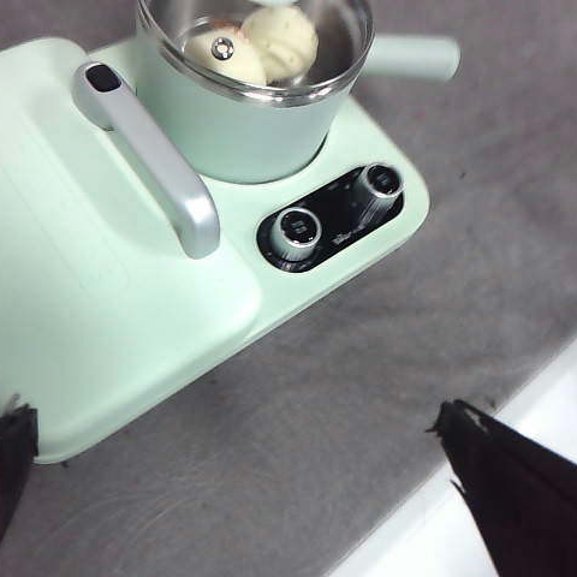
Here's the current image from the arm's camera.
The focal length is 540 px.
### Gripper needs to go left or right to reach the dial at pixel (299, 226)?
(A) left
(B) right
(B)

### Need to align with the lid at pixel (257, 47): what's my horizontal and vertical correction?
(A) right: 9 mm and up: 94 mm
(B) right: 9 mm and down: 94 mm
(A)

### How far in the gripper's pointing direction does the lid at pixel (257, 47) lie beyond the fingertips?
(A) 295 mm
(B) 66 mm
(C) 109 mm
(D) 179 mm
(A)

